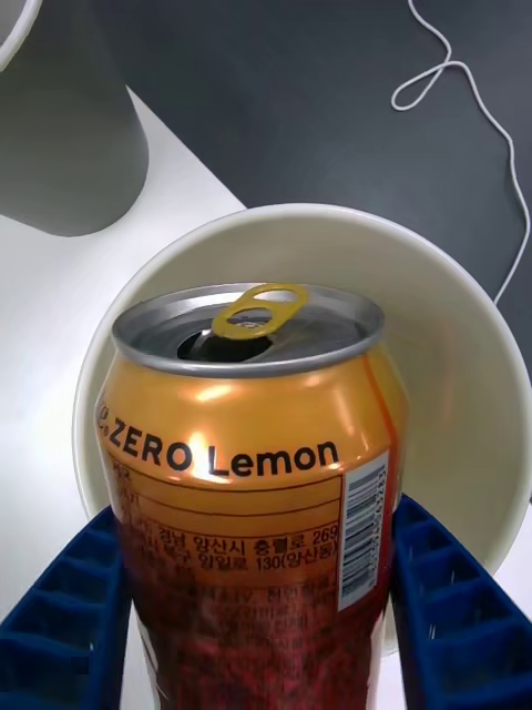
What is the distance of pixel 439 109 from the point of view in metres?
0.485

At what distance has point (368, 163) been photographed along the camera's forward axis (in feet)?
1.573

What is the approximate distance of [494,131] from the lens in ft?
1.584

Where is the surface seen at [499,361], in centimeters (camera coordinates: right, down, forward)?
(10.7, 0.1, 19.5)

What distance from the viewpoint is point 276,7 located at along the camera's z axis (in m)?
0.499

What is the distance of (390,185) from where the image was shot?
477mm

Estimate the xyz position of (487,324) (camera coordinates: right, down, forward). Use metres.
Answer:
(0.099, -0.015, 0.189)

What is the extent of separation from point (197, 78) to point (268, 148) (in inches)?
4.52

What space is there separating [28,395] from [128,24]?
42.8cm

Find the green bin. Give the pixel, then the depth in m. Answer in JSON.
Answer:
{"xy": [466, 333], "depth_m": 0.208}

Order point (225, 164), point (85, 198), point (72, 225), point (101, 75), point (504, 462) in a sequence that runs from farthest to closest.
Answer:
point (225, 164), point (72, 225), point (85, 198), point (101, 75), point (504, 462)

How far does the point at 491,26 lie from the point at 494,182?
0.183m

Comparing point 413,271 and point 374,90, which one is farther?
point 374,90

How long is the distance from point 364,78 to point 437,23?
0.343ft

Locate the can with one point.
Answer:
[258, 466]

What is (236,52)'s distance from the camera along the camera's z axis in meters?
0.491

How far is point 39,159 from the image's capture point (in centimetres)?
29.3

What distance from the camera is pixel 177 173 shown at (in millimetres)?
444
